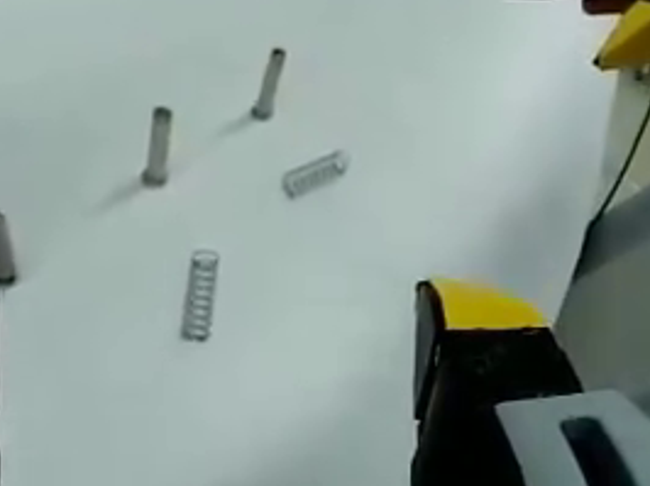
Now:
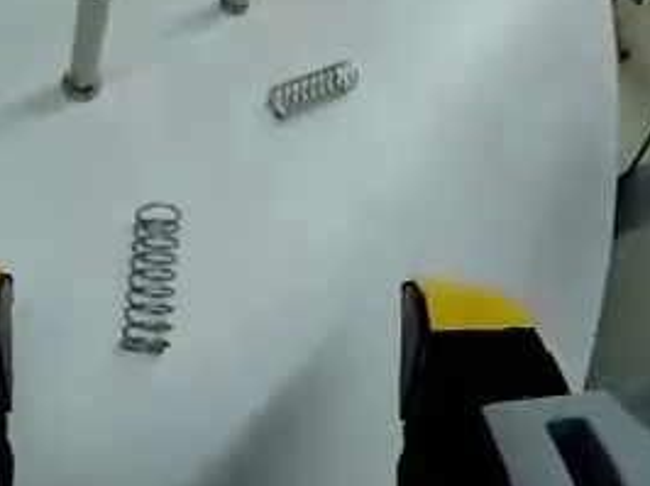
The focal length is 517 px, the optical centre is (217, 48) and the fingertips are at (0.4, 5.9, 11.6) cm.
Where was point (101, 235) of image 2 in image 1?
[168, 275]
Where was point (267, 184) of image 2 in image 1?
[286, 245]
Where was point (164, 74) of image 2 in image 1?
[212, 168]
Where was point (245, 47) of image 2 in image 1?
[268, 145]
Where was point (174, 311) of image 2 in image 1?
[215, 315]
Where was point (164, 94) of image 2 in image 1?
[212, 182]
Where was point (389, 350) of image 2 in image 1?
[400, 358]
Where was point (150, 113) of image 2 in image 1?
[202, 196]
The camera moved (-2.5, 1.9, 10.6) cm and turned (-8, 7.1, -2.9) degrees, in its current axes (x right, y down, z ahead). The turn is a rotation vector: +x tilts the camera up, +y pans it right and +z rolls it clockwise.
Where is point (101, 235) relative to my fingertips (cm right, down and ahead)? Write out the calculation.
In image 1: (168, 275)
Lens distortion: too large to triangulate
Depth by eye ≈ 16.9 cm
Right of the camera ≈ -4.1 cm
Down from the camera ≈ 6.5 cm
From the fingertips = (right, down, depth) − fingertips = (-4.1, 6.5, 16.9) − (0.4, 5.9, 11.6) = (-4.5, 0.6, 5.3) cm
Would closing now pinch that exact spot? no
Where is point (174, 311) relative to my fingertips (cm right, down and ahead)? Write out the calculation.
In image 1: (215, 315)
Lens distortion: too large to triangulate
Depth by eye ≈ 15.5 cm
Right of the camera ≈ -1.4 cm
Down from the camera ≈ 8.7 cm
From the fingertips = (right, down, depth) − fingertips = (-1.4, 8.7, 15.5) − (0.4, 5.9, 11.6) = (-1.8, 2.8, 3.9) cm
Would closing now pinch that exact spot? no
